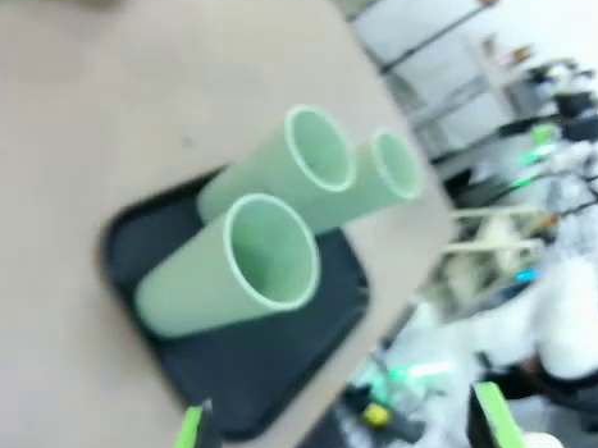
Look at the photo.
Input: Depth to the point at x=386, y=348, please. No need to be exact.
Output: Estimated at 36 in.
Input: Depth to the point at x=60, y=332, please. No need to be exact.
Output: Estimated at 14 in.
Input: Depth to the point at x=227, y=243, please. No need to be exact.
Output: Estimated at 12 in.
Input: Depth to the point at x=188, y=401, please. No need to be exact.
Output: Estimated at 16 in.
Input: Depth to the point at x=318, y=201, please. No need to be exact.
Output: Estimated at 17 in.
